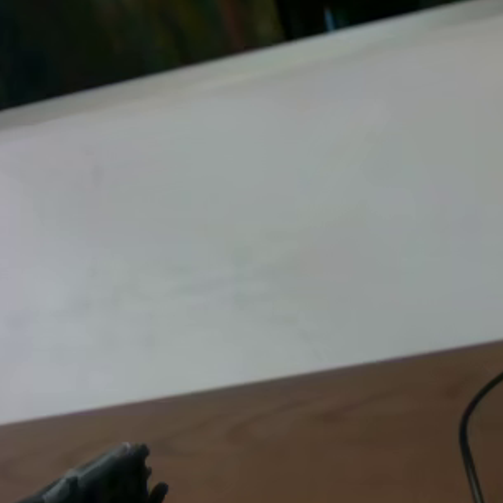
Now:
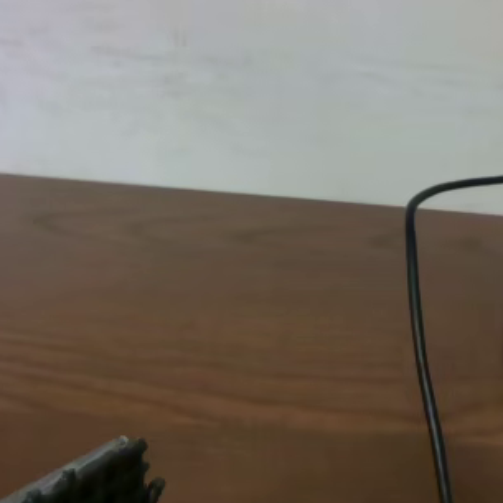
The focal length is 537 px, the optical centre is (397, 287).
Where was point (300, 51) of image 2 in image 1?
[339, 245]
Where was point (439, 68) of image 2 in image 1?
[460, 224]
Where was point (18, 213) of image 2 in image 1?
[138, 443]
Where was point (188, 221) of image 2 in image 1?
[277, 415]
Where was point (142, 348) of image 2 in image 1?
out of view
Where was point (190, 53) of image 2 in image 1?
[249, 272]
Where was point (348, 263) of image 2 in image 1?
[425, 424]
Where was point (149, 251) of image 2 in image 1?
[250, 456]
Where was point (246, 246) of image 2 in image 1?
[332, 429]
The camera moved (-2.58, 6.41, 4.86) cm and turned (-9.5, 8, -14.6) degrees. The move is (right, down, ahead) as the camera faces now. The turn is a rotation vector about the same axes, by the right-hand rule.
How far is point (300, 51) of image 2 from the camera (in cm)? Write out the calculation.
In image 1: (339, 245)
Lens distortion: small
Without the rotation = (339, 245) rotated by (9.5, -8, 14.6) degrees = (284, 128)
Disparity in y = 128 − 51 = 77 px
Pixels from centre = 128 − 287 = -159 px
Depth = (focal length × move down − pixels from centre × move ahead) / disparity = (537 × 6.41 − (-159) × 4.86) / 77 = (3442.17 − (-772.74)) / 77 = 4214.91 / 77 = 54.7 cm
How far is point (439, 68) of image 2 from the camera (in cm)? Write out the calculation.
In image 1: (460, 224)
Lens distortion: small
Without the rotation = (460, 224) rotated by (9.5, -8, 14.6) degrees = (412, 142)
Disparity in y = 142 − 68 = 74 px
Pixels from centre = 142 − 287 = -145 px
Depth = (focal length × move down − pixels from centre × move ahead) / disparity = (537 × 6.41 − (-145) × 4.86) / 74 = (3442.17 − (-704.7)) / 74 = 4146.87 / 74 = 56.0 cm
